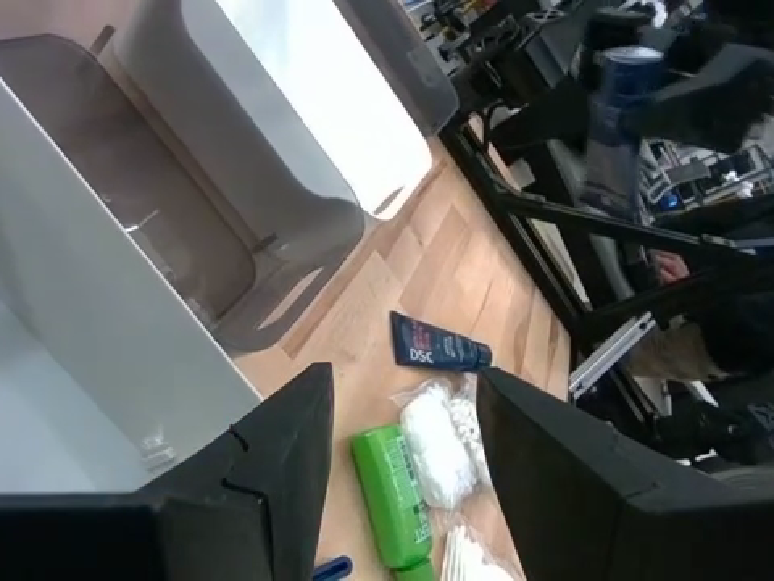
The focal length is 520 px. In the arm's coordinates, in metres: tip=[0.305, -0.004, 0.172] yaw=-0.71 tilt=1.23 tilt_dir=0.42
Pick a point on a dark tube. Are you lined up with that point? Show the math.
Dark tube: at (439, 346)
Going straight down, the gripper lands at: (50, 527)
Offset right in the image ≈ 0.240 m
Offset up in the image ≈ 0.185 m
Image right, in the arm's axes = (cos(yaw), sin(yaw)) = (cos(-0.71), sin(-0.71)) = (0.758, -0.652)
Image up, in the arm's axes = (-sin(yaw), cos(yaw)) = (0.652, 0.758)
Move = offset right × image right + offset up × image up = 0.240 × (0.758, -0.652) + 0.185 × (0.652, 0.758) = (0.303, -0.016) m
New position = tip + move = (0.305, -0.004) + (0.303, -0.016) = (0.608, -0.020) m
Distance to move = √(0.303² + (-0.016)²) = 0.303 m
Lined up (within 0.02 m)? 0.303 ≥ 0.02, so no
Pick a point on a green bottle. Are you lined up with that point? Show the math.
Green bottle: at (389, 483)
Going straight down, the gripper lands at: (50, 527)
Offset right in the image ≈ 0.167 m
Offset up in the image ≈ 0.053 m
Image right, in the arm's axes = (cos(yaw), sin(yaw)) = (cos(-0.71), sin(-0.71)) = (0.758, -0.652)
Image up, in the arm's axes = (-sin(yaw), cos(yaw)) = (0.652, 0.758)
Move = offset right × image right + offset up × image up = 0.167 × (0.758, -0.652) + 0.053 × (0.652, 0.758) = (0.161, -0.069) m
New position = tip + move = (0.305, -0.004) + (0.161, -0.069) = (0.466, -0.073) m
Distance to move = √(0.161² + (-0.069)²) = 0.175 m
Lined up (within 0.02 m)? 0.175 ≥ 0.02, so no
